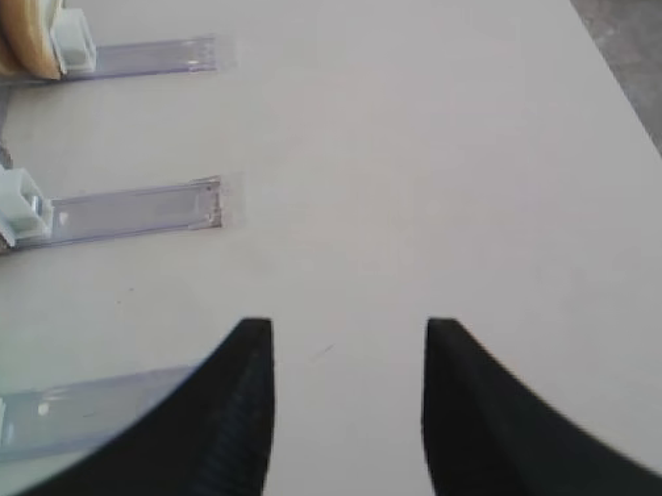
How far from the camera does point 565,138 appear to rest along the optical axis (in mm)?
428

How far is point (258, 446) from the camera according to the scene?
107 mm

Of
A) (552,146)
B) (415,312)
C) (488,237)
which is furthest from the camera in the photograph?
(552,146)

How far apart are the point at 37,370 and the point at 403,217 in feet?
0.723

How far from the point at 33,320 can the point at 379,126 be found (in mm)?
246

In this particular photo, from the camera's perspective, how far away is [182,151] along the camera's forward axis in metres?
0.433

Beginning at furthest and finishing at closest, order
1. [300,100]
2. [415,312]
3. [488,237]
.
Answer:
[300,100] > [488,237] > [415,312]

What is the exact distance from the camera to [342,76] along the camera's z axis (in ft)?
1.552

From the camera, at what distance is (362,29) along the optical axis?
50.4 cm

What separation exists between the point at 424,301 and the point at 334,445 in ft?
0.308

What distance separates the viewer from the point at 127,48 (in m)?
0.494

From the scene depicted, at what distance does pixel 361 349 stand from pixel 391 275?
0.050 metres

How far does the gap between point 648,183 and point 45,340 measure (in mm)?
369

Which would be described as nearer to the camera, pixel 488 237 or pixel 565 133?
pixel 488 237

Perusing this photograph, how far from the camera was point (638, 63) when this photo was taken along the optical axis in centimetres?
172.2

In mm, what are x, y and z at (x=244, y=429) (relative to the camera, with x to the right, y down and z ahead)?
(-12, 26, 94)

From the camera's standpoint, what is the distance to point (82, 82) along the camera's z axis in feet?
1.556

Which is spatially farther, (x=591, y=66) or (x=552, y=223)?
(x=591, y=66)

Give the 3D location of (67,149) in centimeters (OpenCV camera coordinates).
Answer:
(-17.6, -6.6, 43.6)

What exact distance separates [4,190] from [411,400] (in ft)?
0.814

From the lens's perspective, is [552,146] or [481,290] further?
[552,146]

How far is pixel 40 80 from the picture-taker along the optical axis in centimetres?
47.4

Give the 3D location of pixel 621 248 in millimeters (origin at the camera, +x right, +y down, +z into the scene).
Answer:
(172, 0, 377)
